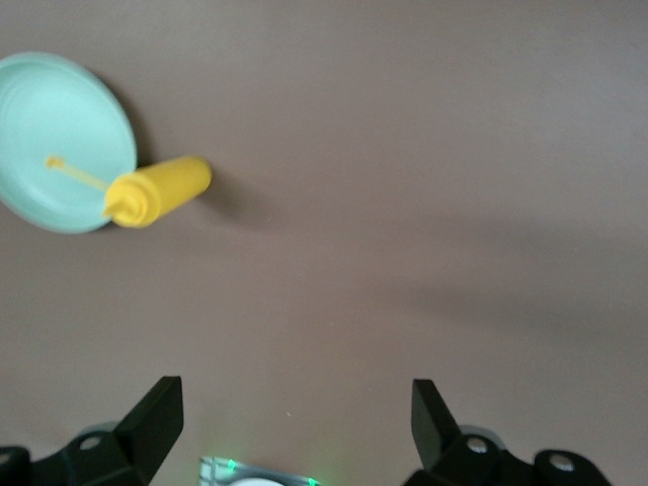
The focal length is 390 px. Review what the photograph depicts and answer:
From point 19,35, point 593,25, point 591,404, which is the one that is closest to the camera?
point 593,25

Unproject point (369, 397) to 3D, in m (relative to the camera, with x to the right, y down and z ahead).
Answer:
(0.060, 0.217, 0.557)

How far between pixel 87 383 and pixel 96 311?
134 mm

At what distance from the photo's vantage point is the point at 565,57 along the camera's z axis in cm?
39.6

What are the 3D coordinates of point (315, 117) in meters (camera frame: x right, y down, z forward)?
(-0.013, -0.142, 0.437)

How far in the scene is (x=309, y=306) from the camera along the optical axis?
1.693 feet

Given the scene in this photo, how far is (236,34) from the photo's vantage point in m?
0.417

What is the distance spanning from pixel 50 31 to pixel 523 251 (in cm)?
59.9

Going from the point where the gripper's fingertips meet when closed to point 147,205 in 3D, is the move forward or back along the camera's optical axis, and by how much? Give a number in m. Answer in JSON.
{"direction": "forward", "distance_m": 0.165}

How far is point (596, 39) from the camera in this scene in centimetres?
38.9

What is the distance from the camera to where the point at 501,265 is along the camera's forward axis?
0.475 m

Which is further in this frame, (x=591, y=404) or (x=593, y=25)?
(x=591, y=404)

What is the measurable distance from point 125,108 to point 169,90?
0.061m

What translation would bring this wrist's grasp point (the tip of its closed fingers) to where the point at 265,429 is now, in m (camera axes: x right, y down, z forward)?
(-0.082, 0.222, 0.431)

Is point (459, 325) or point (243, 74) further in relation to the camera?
point (459, 325)

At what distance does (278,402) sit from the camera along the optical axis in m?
0.575

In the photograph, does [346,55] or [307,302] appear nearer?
[346,55]

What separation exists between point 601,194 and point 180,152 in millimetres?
487

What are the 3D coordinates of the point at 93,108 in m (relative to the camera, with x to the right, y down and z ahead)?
(-0.272, -0.159, 0.453)

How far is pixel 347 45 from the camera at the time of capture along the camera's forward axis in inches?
16.17

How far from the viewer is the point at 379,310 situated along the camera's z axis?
0.509 metres

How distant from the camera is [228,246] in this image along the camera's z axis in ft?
1.636

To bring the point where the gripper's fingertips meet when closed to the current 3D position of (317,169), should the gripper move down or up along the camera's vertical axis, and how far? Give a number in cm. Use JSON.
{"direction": "up", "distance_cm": 14.7}

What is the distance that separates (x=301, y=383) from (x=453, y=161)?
0.362 meters

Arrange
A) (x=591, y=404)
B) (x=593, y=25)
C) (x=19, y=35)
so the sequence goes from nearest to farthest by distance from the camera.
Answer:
(x=593, y=25), (x=19, y=35), (x=591, y=404)

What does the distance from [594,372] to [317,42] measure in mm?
536

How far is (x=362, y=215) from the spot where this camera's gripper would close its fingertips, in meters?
0.324
